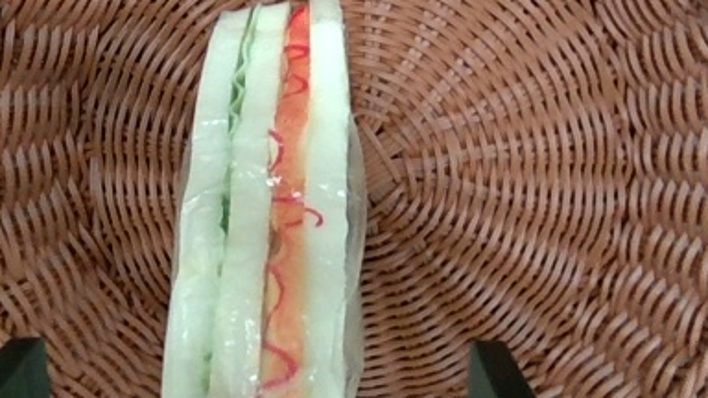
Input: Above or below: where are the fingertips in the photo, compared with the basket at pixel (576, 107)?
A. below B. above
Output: A.
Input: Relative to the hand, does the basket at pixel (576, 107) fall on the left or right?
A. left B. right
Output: B.
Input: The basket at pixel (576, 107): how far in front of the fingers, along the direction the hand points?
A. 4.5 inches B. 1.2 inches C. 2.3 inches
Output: A.
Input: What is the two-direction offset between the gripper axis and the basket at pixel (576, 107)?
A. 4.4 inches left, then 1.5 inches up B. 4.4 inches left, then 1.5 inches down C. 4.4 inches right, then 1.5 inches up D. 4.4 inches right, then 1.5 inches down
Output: C.
